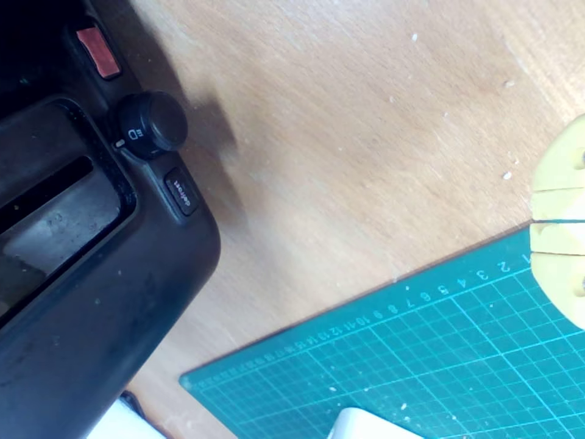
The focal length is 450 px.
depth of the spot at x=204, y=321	46.0 cm
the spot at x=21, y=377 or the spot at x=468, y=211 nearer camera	the spot at x=21, y=377
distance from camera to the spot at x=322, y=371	42.3 cm
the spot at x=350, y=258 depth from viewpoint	34.7 cm
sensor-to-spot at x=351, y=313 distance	37.2 cm
